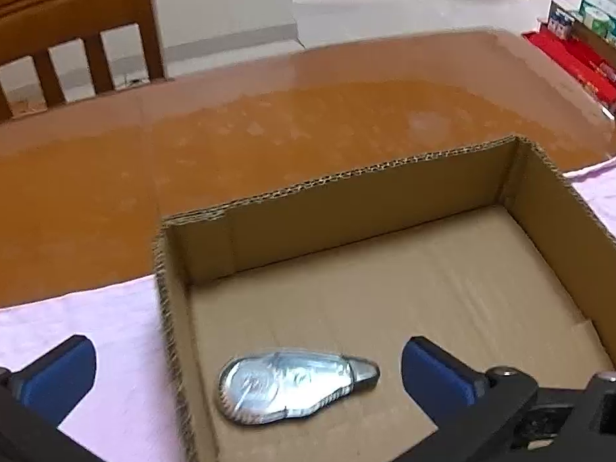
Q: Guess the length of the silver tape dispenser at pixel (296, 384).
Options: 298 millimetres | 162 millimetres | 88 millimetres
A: 88 millimetres
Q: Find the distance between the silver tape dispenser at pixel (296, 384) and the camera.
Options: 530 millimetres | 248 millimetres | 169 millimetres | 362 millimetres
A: 248 millimetres
